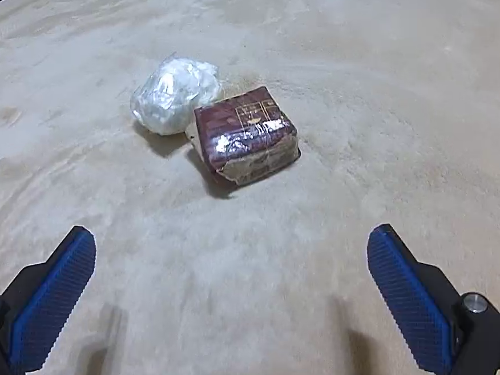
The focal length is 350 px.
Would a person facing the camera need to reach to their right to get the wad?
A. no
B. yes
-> B.
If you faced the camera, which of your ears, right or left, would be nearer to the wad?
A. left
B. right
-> B.
